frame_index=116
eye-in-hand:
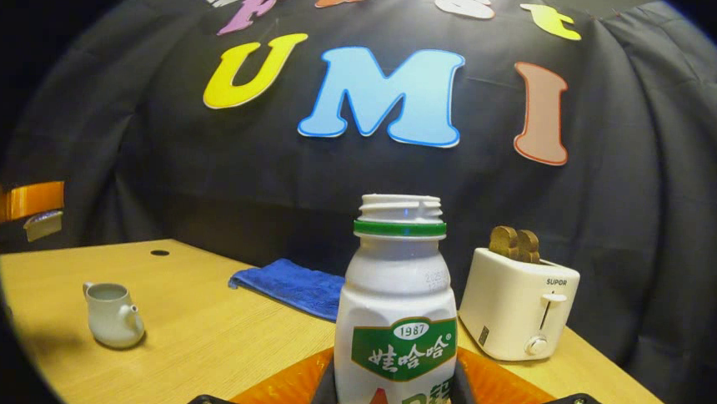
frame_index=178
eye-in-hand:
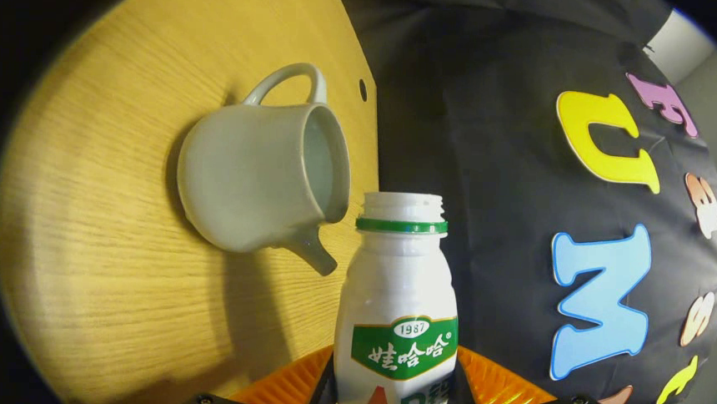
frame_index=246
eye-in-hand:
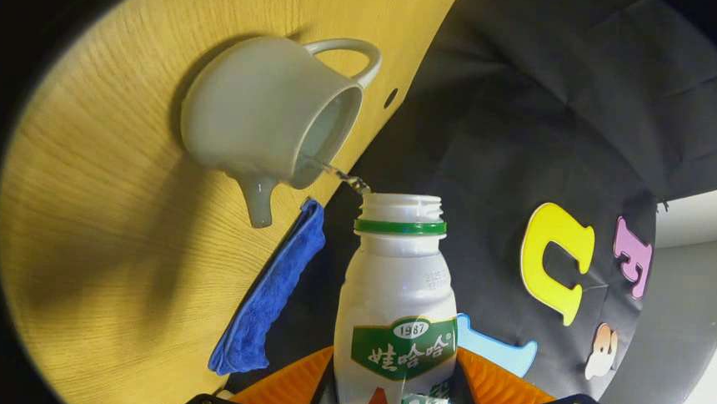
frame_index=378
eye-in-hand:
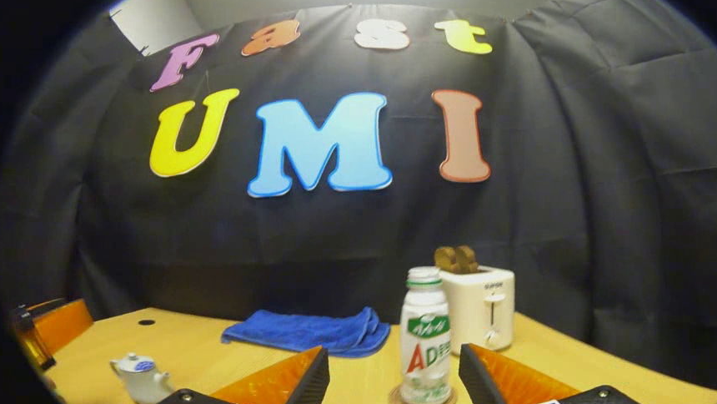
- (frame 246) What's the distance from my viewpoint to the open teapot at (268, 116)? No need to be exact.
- approximately 4 in
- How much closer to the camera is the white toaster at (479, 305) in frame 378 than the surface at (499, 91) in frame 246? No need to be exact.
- 7 in
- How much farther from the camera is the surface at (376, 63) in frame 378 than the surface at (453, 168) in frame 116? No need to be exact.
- 8 in
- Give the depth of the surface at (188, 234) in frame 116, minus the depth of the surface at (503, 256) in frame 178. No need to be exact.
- 9 in
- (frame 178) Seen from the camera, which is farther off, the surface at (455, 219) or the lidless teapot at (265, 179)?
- the surface at (455, 219)
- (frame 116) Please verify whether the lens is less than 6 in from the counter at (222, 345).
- no
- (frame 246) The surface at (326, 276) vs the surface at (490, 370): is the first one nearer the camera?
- no
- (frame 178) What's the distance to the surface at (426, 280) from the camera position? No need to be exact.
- approximately 4 in
